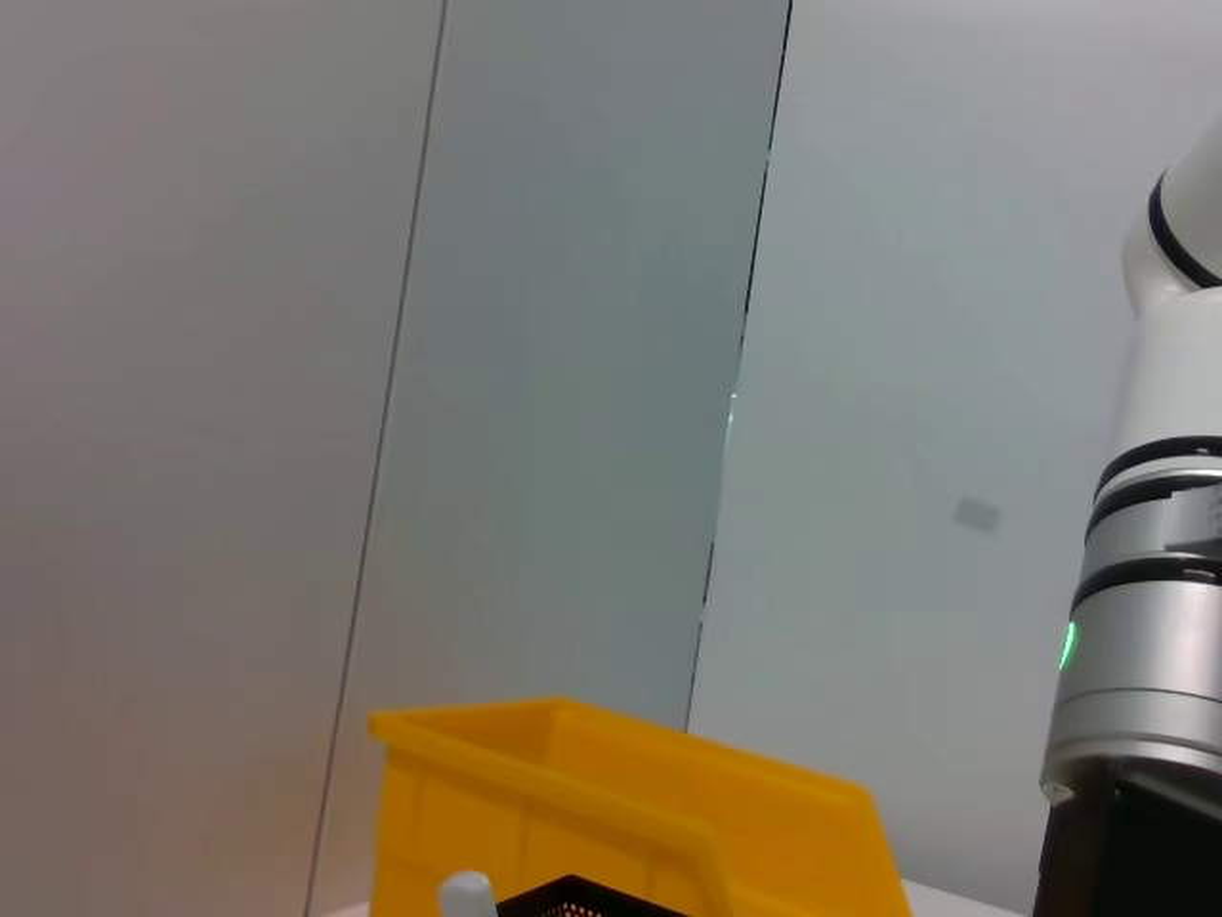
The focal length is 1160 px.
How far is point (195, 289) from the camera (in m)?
0.494
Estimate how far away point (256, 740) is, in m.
0.550
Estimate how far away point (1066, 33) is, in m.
0.882
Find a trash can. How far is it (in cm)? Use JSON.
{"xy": [631, 805], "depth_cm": 44.4}
